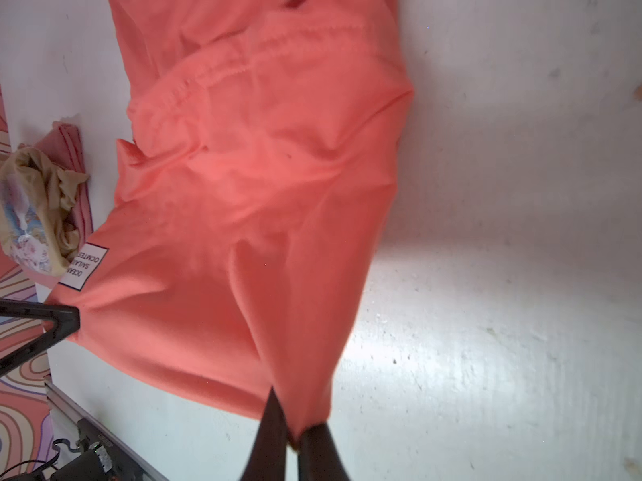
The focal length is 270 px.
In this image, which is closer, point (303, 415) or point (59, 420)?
point (303, 415)

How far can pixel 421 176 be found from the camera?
143 millimetres

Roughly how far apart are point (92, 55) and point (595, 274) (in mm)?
454

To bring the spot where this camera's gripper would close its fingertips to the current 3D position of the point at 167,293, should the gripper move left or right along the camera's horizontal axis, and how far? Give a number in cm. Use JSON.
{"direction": "left", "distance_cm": 9.2}

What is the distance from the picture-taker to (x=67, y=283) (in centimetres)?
19.5

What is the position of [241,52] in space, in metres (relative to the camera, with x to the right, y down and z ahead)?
(-0.046, -0.101, 0.150)

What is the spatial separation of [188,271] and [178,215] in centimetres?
5.1

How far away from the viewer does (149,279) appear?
17.6cm

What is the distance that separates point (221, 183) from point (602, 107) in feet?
0.60

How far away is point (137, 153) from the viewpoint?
21.6cm

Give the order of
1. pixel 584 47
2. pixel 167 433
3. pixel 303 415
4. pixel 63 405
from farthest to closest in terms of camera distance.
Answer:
1. pixel 63 405
2. pixel 167 433
3. pixel 584 47
4. pixel 303 415

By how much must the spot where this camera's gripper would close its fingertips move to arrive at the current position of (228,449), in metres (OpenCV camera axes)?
(-0.076, 0.137, 0.156)

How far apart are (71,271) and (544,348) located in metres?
0.31

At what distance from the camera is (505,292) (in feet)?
0.44

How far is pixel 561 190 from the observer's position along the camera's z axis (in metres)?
0.12

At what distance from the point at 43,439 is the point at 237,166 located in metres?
0.81

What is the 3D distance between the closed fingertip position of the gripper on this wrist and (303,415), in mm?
22

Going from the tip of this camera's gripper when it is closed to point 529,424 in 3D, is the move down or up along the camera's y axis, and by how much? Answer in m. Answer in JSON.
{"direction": "down", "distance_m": 0.030}

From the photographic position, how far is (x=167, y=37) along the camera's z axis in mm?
184

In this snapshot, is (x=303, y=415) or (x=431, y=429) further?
(x=431, y=429)

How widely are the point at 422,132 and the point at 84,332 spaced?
0.877ft

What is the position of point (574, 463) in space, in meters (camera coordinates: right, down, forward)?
(0.109, 0.091, 0.132)

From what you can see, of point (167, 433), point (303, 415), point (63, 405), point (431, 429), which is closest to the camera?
point (303, 415)

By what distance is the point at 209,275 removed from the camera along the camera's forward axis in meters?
0.17

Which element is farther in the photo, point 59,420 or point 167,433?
point 59,420

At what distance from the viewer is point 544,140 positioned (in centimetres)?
12.2

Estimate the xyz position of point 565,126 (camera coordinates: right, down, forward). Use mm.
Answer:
(96, -42, 119)
